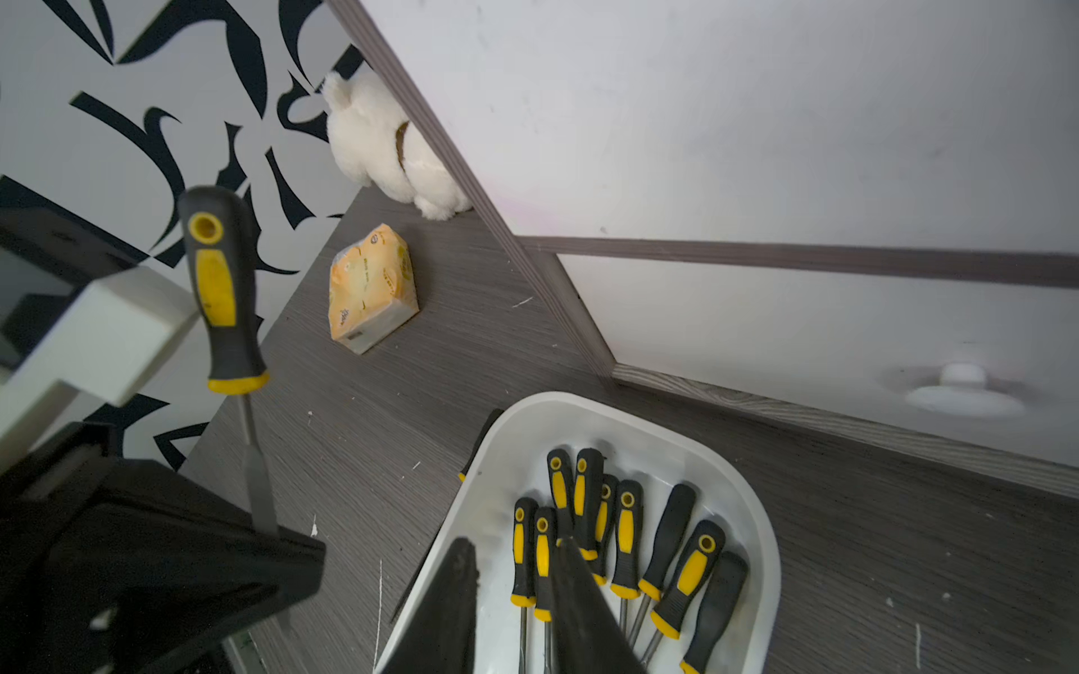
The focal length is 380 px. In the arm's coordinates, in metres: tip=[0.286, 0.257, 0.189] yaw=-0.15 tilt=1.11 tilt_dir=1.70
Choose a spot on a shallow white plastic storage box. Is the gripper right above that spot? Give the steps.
Shallow white plastic storage box: pixel (649, 455)
Going straight down, the gripper lands at: (662, 582)
Error right in the picture ≈ 0.011 m (measured parallel to the ground, though from here the point appears left of the landing spot)
Error up in the picture ≈ 0.060 m
Picture right, in the arm's axes = (cos(yaw), sin(yaw)) = (cos(-0.15), sin(-0.15)) = (0.989, -0.149)
Picture up, in the arm's axes = (-sin(yaw), cos(yaw)) = (0.149, 0.989)
Move = error right × picture right + error up × picture up = 0.011 × (0.989, -0.149) + 0.060 × (0.149, 0.989) = (0.020, 0.058) m
Target = tip + move = (0.286, 0.257) + (0.020, 0.058) = (0.306, 0.315) m
Distance to move = √(0.020² + 0.058²) = 0.061 m
Lined up (within 0.02 m)? 0.061 ≥ 0.02, so no
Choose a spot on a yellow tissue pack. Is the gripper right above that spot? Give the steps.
Yellow tissue pack: pixel (372, 286)
Going straight down, the gripper lands at: (662, 582)
Error right in the picture ≈ -0.255 m
Error up in the picture ≈ 0.266 m
Picture right, in the arm's axes = (cos(yaw), sin(yaw)) = (cos(-0.15), sin(-0.15)) = (0.989, -0.149)
Picture up, in the arm's axes = (-sin(yaw), cos(yaw)) = (0.149, 0.989)
Move = error right × picture right + error up × picture up = -0.255 × (0.989, -0.149) + 0.266 × (0.149, 0.989) = (-0.213, 0.301) m
Target = tip + move = (0.286, 0.257) + (-0.213, 0.301) = (0.073, 0.558) m
Distance to move = √((-0.213)² + 0.301²) = 0.369 m
Lined up (within 0.02 m)? 0.369 ≥ 0.02, so no
